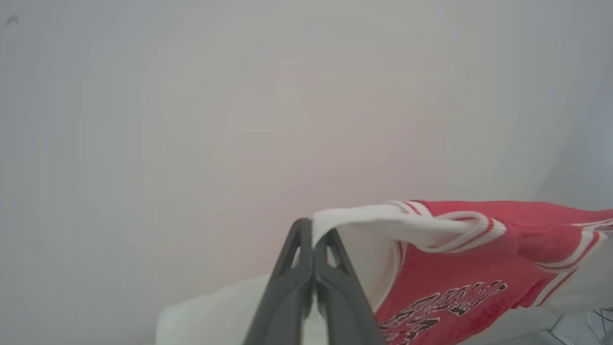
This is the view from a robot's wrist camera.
[INFO] point (74, 305) depth: 29.6 cm
[INFO] measured depth of point (44, 333): 29.3 cm
[INFO] point (46, 334) range from camera: 29.4 cm
[INFO] point (44, 333) → point (37, 300) length: 3.8 cm
[INFO] lens-to-point (39, 343) distance: 29.5 cm
